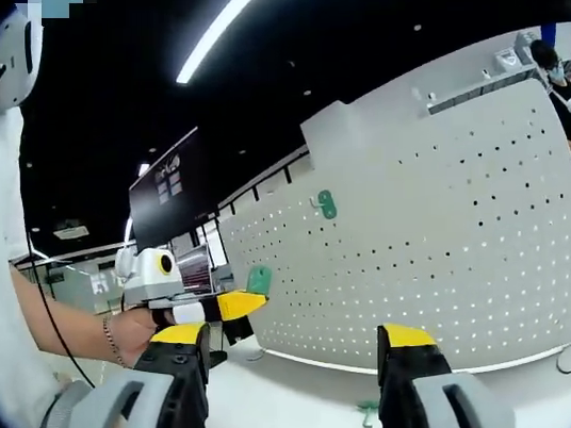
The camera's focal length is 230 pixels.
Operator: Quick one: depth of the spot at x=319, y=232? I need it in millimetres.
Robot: It's 362mm away.
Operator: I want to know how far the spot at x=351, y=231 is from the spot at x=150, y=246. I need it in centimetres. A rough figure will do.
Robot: About 93cm apart.
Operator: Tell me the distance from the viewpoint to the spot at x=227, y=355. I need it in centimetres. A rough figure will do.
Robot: About 55cm from the camera.
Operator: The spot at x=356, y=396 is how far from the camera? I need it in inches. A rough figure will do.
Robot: Depth: 10in.
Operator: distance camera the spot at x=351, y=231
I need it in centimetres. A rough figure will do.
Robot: Somewhere near 32cm.
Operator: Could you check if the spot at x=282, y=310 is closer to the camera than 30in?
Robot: yes
